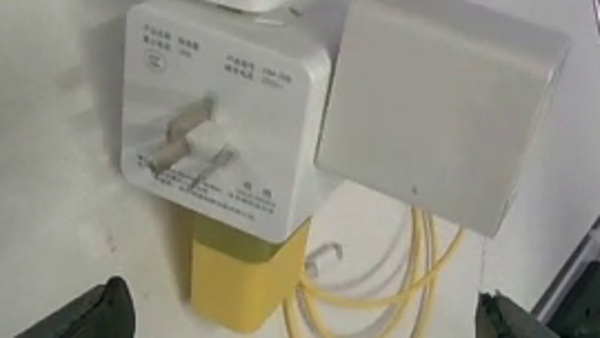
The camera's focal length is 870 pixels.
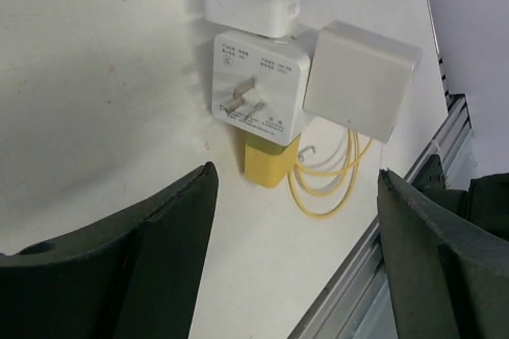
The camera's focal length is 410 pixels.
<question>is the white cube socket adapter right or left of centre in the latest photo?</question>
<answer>Right.</answer>
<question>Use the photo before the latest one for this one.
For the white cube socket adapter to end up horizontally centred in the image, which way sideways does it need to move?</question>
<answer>Left.</answer>
